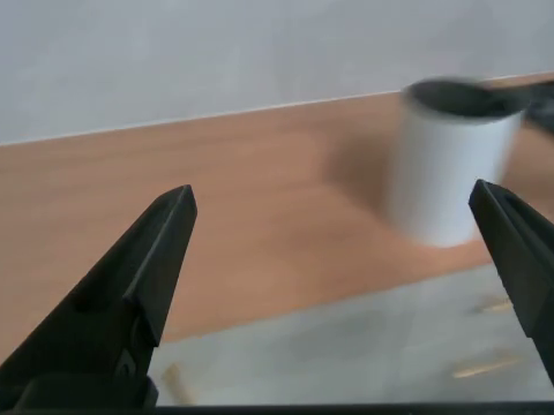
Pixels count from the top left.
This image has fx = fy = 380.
Query: depth check: the spot at (518, 151) beyond the spot at (241, 272)? Yes or no?
Result: Yes.
Query: Estimate the camera's range to the spot at (347, 246). (Unit: millimeters)
Result: Around 545 millimeters.
Query: How far does the spot at (125, 61) lie from the point of view of this shot, in millimeters?
Result: Around 783 millimeters.
Query: Where along the depth axis is the spot at (492, 43), counting from the camera, in millimeters?
Result: Around 967 millimeters.
